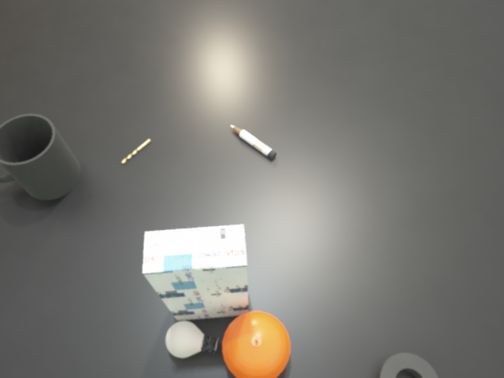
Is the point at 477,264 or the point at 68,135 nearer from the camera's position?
the point at 477,264

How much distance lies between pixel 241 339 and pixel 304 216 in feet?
0.653

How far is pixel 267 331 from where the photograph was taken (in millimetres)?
421

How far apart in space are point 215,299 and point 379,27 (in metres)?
0.584

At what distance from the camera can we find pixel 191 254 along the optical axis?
13.50 inches

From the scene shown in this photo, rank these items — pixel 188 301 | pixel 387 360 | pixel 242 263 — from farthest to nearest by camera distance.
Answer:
pixel 387 360 > pixel 188 301 > pixel 242 263

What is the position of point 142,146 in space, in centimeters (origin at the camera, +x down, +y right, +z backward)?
(-6.4, -16.2, -61.2)

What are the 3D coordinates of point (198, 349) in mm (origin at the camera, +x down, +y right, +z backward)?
(175, -59, -450)

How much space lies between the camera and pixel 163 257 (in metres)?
0.342

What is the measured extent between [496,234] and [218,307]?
0.378 m

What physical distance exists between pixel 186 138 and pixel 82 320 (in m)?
0.287

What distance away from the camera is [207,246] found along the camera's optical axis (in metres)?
0.346

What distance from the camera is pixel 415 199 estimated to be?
22.45 inches

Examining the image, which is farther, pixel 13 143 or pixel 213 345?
pixel 13 143

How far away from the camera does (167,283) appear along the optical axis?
14.30 inches

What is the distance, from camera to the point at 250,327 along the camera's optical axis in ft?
1.387

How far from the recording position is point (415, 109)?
2.135ft
